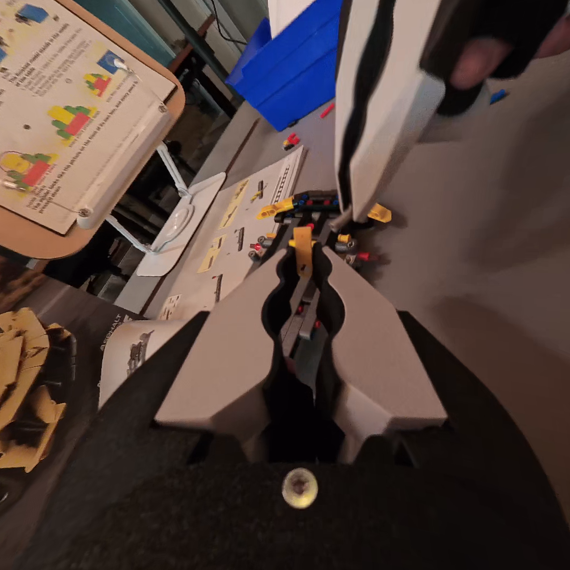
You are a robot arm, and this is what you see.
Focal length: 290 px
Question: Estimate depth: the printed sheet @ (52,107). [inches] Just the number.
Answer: 16.0

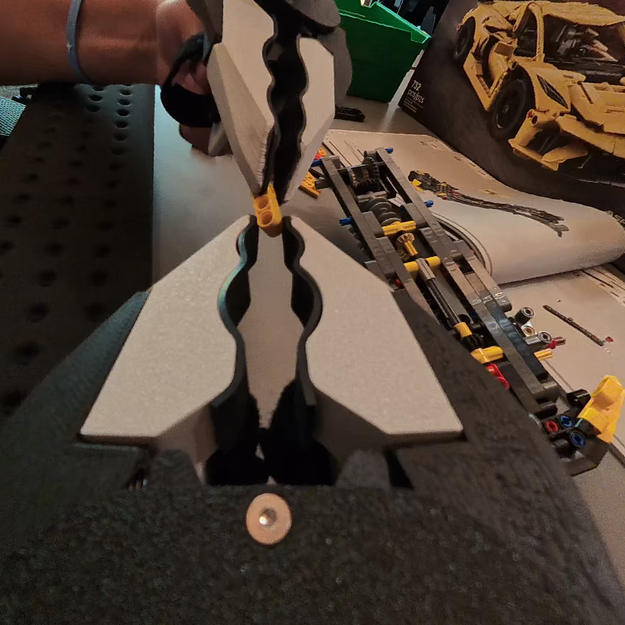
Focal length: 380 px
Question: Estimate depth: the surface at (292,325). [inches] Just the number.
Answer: 9.2

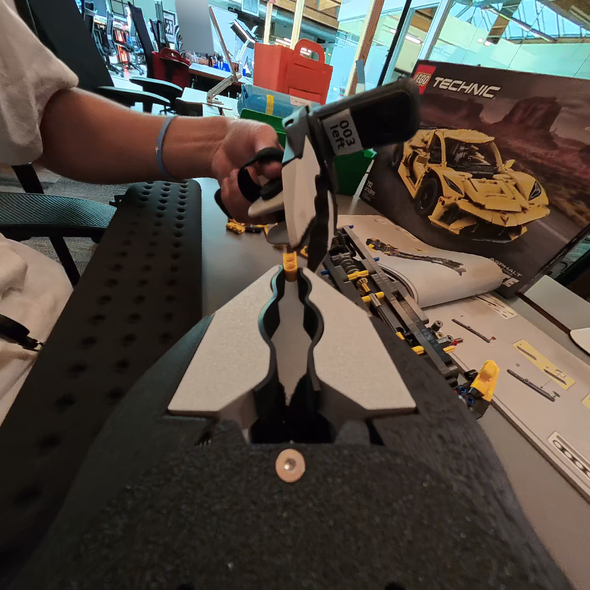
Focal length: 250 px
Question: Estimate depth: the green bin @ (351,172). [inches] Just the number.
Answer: 22.4

